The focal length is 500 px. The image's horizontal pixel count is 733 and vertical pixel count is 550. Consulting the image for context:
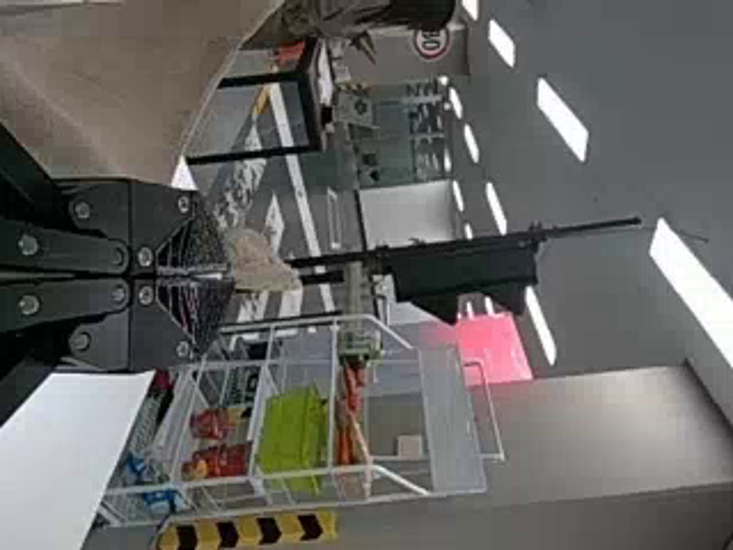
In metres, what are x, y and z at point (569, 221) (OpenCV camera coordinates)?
(1.839, -0.488, 4.383)

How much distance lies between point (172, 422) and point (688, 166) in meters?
2.822

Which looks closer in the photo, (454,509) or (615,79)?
(454,509)

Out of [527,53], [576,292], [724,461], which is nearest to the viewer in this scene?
[724,461]

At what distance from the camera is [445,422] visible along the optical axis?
1999 mm

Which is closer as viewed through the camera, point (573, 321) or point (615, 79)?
point (615, 79)

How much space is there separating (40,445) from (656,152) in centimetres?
312.5

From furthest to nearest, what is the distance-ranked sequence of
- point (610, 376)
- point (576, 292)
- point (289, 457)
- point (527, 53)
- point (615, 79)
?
point (527, 53) > point (576, 292) > point (615, 79) > point (610, 376) > point (289, 457)

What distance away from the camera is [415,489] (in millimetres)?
1773

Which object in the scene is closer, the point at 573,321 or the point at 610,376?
the point at 610,376

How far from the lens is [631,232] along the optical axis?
3.178 m

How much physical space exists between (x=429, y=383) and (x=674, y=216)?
5.593 ft

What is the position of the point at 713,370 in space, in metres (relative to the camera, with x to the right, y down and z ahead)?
(1.731, 0.475, 2.353)

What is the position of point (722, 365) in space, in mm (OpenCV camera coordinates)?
(1724, 439, 2280)

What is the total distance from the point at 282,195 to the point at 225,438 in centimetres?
373.2

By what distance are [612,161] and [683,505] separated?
7.313 feet

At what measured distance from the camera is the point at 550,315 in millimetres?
5196

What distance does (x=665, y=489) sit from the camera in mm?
2074

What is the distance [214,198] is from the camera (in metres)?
3.453

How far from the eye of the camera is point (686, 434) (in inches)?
88.30

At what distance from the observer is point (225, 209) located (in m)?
3.624

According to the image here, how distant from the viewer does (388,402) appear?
269.3cm

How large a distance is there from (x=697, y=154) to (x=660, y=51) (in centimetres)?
69.7
